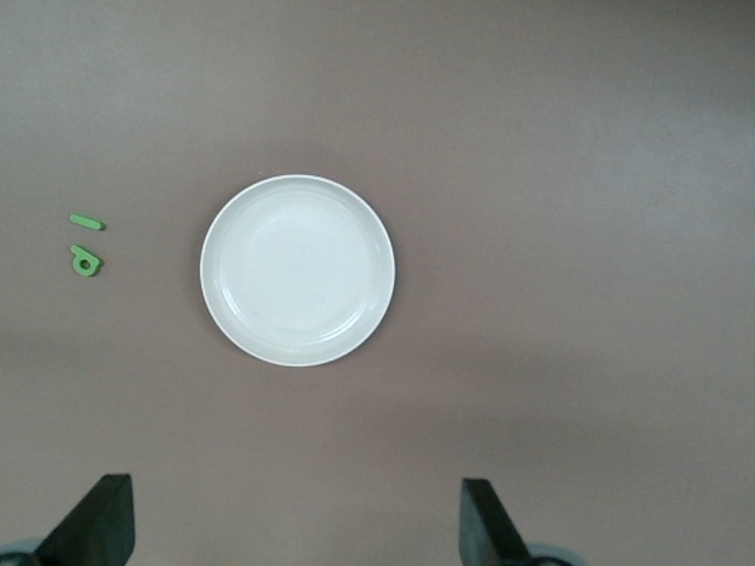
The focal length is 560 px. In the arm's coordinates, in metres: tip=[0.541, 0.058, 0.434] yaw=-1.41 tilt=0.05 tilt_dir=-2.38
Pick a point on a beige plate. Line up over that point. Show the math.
Beige plate: at (298, 270)
Going straight down, the gripper lands at: (313, 281)
Gap right in the picture ≈ -0.015 m
Gap up in the picture ≈ 0.012 m
Picture right, in the arm's axes = (cos(yaw), sin(yaw)) = (cos(-1.41), sin(-1.41)) = (0.160, -0.987)
Picture up, in the arm's axes = (-sin(yaw), cos(yaw)) = (0.987, 0.160)
Move = gap right · picture right + gap up · picture up = -0.015 · (0.160, -0.987) + 0.012 · (0.987, 0.160) = (0.009, 0.017) m
Target = tip + move = (0.541, 0.058) + (0.009, 0.017) = (0.550, 0.075) m
Distance to move = √(0.009² + 0.017²) = 0.019 m
Lined up to begin with (within 0.02 m)? 0.019 < 0.02, so yes
